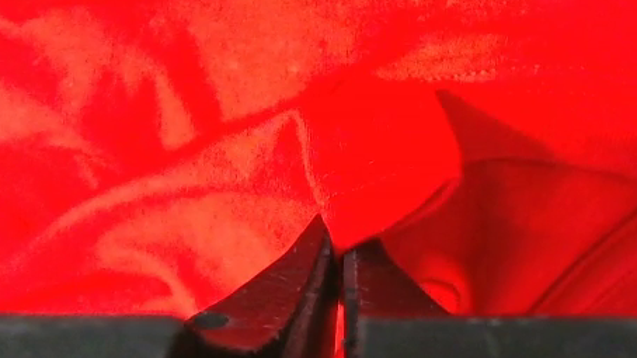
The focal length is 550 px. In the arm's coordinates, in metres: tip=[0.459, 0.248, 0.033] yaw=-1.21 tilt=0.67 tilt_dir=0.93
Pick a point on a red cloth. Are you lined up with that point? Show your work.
Red cloth: pixel (500, 44)
Going straight down, the gripper lands at: (362, 201)
Error right in the image: about 0.036 m
Error up in the image: about 0.046 m
Image right, in the arm's axes = (cos(yaw), sin(yaw)) = (cos(-1.21), sin(-1.21)) = (0.353, -0.936)
Image up, in the arm's axes = (-sin(yaw), cos(yaw)) = (0.936, 0.353)
Move = error right * image right + error up * image up = 0.036 * (0.353, -0.936) + 0.046 * (0.936, 0.353) = (0.056, -0.017) m
New position = tip + move = (0.459, 0.248) + (0.056, -0.017) = (0.515, 0.231) m
Distance to move = sqrt(0.056^2 + (-0.017)^2) = 0.059 m
Lined up (within 0.02 m)? 0.059 >= 0.02, so no
